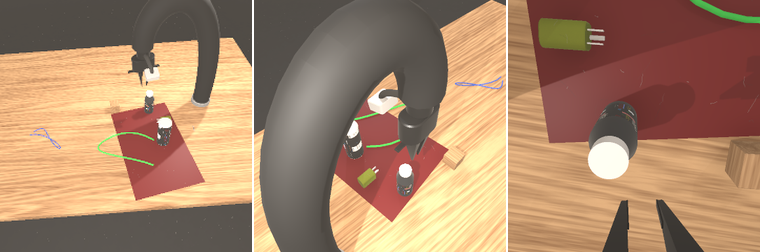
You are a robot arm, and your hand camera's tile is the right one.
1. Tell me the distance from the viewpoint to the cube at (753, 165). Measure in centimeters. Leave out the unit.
25.3
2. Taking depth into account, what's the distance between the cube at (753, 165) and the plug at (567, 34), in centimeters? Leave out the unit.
23.5
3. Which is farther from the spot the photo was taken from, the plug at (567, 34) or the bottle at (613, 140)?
plug
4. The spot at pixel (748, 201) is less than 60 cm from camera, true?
yes
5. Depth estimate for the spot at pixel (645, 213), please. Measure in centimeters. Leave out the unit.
32.2
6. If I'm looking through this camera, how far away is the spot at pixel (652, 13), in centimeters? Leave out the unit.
24.7
